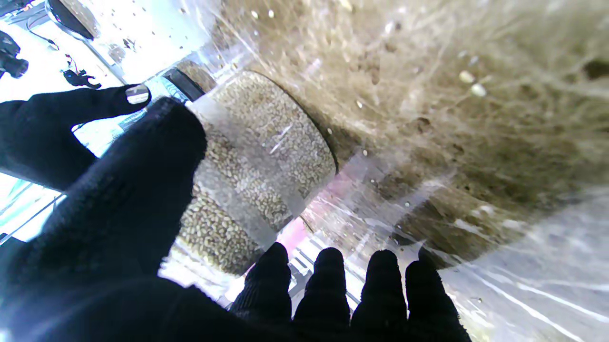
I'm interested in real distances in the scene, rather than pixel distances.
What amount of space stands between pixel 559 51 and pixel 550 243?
59 mm

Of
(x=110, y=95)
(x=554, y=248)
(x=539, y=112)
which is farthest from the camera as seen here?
(x=110, y=95)

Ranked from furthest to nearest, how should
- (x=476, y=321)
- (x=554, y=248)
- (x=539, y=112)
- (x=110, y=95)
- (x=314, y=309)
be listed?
(x=110, y=95), (x=476, y=321), (x=314, y=309), (x=554, y=248), (x=539, y=112)

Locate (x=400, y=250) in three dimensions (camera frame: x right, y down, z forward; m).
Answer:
(0.059, 0.048, 0.166)

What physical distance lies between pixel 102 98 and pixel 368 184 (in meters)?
0.203

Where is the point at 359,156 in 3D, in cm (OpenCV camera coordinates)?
(2.2, -0.8, 11.3)

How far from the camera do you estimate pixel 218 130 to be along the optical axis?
0.103 meters

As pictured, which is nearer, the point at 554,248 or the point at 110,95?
the point at 554,248

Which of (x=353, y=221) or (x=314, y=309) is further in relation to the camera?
(x=353, y=221)

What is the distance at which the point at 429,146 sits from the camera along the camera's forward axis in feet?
0.260

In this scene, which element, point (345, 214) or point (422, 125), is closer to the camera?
point (422, 125)

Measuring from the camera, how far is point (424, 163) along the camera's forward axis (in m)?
0.087

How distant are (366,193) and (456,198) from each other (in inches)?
2.08

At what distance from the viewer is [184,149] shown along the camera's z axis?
0.233 feet

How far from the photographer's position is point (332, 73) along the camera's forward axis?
0.086 metres

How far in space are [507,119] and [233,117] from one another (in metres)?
0.090

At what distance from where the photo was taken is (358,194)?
0.481 feet

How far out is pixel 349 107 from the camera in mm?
93

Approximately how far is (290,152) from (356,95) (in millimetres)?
39

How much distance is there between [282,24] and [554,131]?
0.079 m

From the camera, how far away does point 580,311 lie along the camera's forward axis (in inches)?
3.41

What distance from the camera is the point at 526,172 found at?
63mm

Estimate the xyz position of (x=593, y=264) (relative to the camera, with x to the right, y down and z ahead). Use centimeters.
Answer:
(7.7, 2.4, 6.8)
